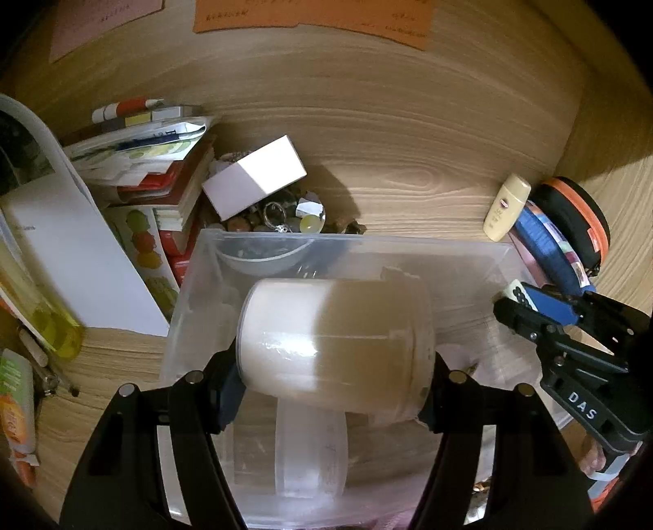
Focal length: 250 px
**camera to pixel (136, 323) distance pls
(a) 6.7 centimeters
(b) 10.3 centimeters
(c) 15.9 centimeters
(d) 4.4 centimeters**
c

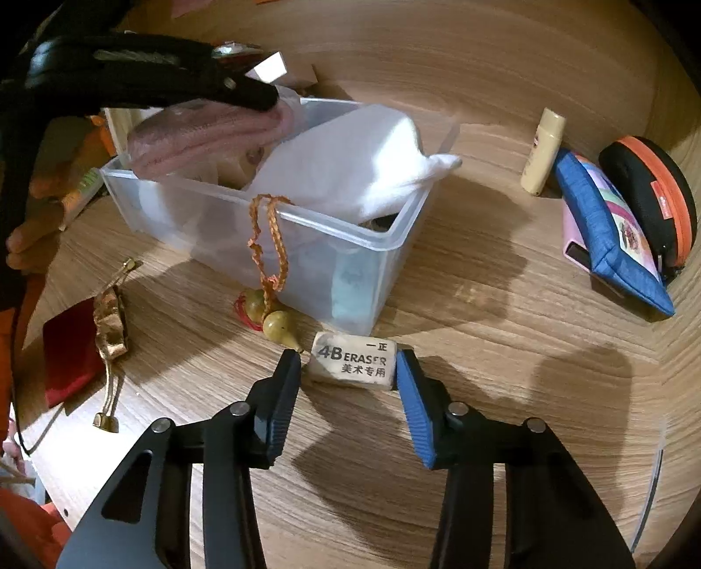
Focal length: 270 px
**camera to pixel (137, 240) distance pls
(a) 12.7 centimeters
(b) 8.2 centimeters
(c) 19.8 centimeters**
c

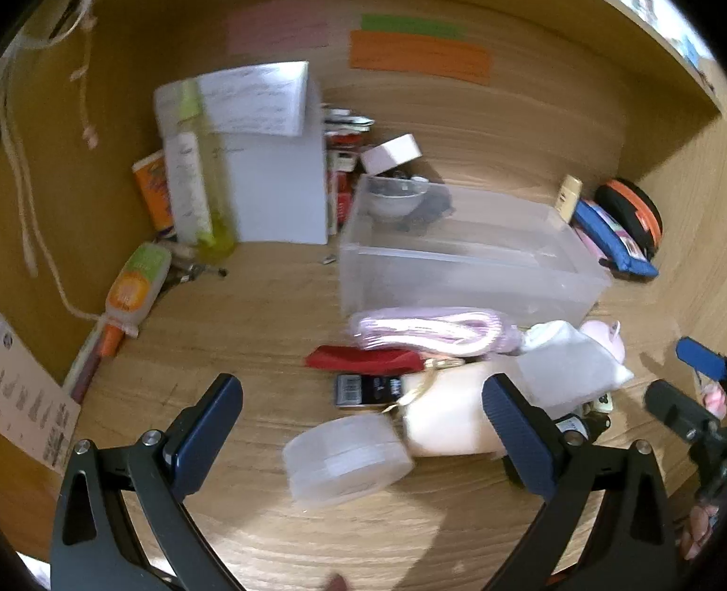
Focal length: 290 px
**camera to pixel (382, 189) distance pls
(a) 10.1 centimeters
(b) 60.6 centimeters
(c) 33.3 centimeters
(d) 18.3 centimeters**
c

